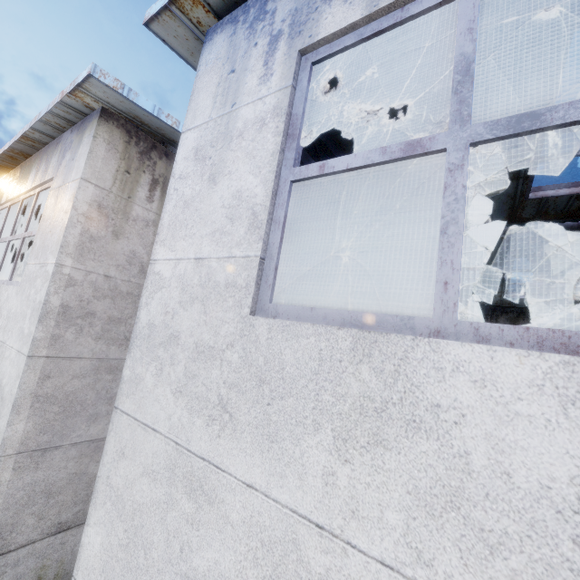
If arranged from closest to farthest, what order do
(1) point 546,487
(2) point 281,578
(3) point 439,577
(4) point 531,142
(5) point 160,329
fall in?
(1) point 546,487, (3) point 439,577, (2) point 281,578, (5) point 160,329, (4) point 531,142

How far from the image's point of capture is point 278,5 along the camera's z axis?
2.56 meters

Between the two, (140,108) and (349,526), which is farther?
(140,108)

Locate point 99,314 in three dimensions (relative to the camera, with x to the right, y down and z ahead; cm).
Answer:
(-317, 41, 481)

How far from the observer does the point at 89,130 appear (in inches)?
189

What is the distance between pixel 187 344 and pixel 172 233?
1.10m

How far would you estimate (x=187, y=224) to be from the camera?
2594 mm

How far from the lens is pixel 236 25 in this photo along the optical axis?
9.46 ft

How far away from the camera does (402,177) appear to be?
604 centimetres

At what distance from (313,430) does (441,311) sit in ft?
2.90

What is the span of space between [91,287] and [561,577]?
5649 millimetres

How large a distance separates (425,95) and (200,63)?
284 centimetres

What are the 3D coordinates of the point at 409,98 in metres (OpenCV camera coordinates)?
(1.61, -2.58, 3.91)

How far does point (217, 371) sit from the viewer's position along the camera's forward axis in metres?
1.99

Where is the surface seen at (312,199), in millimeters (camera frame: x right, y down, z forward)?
(370, -1502, 4832)

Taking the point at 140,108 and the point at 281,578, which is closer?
the point at 281,578

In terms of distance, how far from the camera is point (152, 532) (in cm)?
199

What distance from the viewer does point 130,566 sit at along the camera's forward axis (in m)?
2.04

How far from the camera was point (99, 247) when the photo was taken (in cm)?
477

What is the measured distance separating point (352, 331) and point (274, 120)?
175 centimetres

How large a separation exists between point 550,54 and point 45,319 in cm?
710

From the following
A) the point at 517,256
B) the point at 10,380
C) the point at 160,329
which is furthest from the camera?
the point at 517,256

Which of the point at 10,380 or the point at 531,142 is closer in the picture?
the point at 10,380
